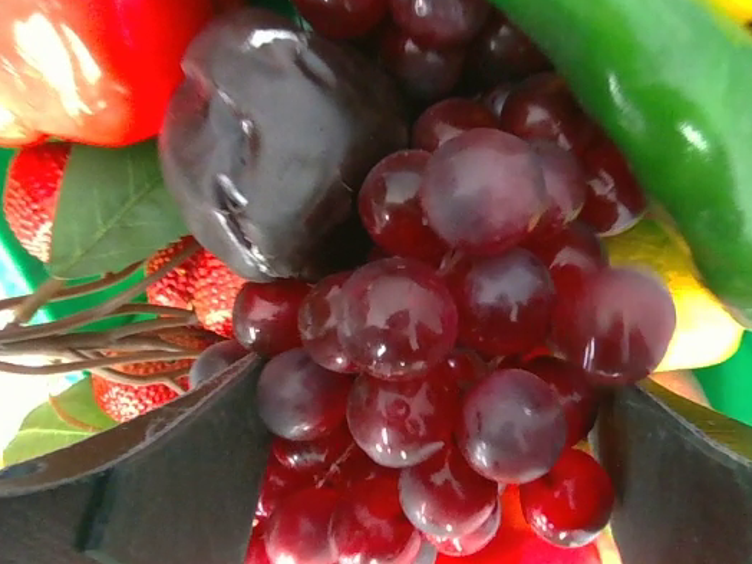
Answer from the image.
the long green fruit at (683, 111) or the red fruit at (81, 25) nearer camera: long green fruit
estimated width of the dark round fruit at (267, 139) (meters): 0.042
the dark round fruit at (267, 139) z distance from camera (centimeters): 10.4
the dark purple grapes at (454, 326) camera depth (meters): 0.094
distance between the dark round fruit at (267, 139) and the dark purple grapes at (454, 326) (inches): 1.9
